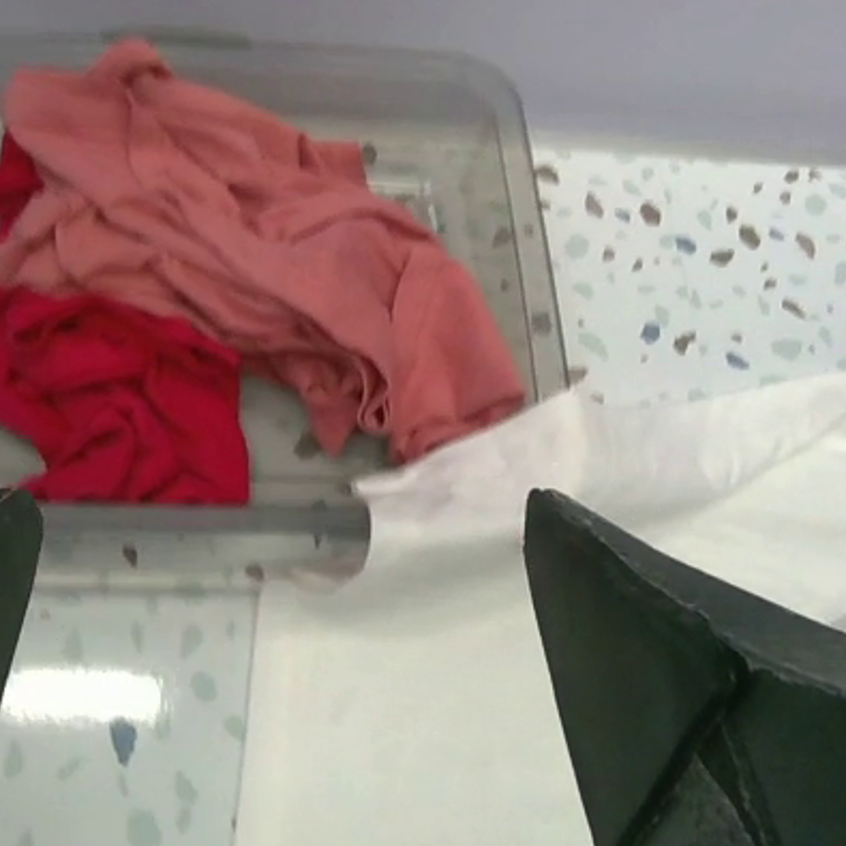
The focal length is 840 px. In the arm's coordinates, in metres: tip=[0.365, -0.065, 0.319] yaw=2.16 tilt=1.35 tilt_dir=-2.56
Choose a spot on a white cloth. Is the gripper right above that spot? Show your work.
White cloth: at (408, 752)
Where the gripper would land: (269, 715)
Offset right in the image ~ 0.070 m
Offset up in the image ~ -0.017 m
Image right, in the arm's axes = (cos(yaw), sin(yaw)) = (cos(2.16), sin(2.16)) = (-0.556, 0.831)
Image up, in the arm's axes = (-sin(yaw), cos(yaw)) = (-0.831, -0.556)
Move = offset right * image right + offset up * image up = 0.070 * (-0.556, 0.831) + (-0.017) * (-0.831, -0.556) = (-0.025, 0.068) m
Target = tip + move = (0.365, -0.065) + (-0.025, 0.068) = (0.340, 0.003) m
Length of the move = sqrt((-0.025)**2 + 0.068**2) = 0.072 m
Lined up (within 0.02 m)? 0.072 >= 0.02, so no
